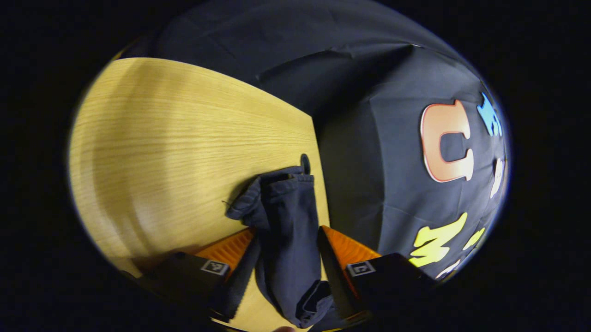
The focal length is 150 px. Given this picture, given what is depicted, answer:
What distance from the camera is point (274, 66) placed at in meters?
0.374

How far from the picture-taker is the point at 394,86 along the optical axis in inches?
11.79

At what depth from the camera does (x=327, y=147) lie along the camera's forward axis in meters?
0.439

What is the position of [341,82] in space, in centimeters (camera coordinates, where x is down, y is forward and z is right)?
(-31.6, 38.3, 15.1)

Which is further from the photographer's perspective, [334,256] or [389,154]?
[389,154]

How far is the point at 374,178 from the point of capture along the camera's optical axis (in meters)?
0.378

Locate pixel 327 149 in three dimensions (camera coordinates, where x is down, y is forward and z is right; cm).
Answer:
(-6.9, 44.1, 10.1)

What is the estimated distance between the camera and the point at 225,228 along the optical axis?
118 mm

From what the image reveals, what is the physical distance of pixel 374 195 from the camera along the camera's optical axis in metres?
0.383

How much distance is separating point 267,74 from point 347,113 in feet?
1.040

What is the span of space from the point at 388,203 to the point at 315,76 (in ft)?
1.689

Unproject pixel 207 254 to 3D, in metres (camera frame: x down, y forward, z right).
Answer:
(0.067, 0.072, -0.060)

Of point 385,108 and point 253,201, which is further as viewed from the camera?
point 385,108

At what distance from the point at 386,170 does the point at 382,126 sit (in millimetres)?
143

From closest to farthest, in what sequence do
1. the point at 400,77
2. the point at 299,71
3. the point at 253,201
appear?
1. the point at 253,201
2. the point at 400,77
3. the point at 299,71

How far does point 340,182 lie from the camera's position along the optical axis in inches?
17.02

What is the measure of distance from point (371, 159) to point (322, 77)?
34.1 centimetres

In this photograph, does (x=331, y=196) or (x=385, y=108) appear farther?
(x=331, y=196)

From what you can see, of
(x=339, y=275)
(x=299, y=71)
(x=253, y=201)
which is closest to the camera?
(x=339, y=275)

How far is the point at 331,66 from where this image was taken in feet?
1.186

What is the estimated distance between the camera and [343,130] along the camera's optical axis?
405 millimetres

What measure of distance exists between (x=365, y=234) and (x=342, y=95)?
1.697ft

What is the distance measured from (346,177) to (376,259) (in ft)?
1.227
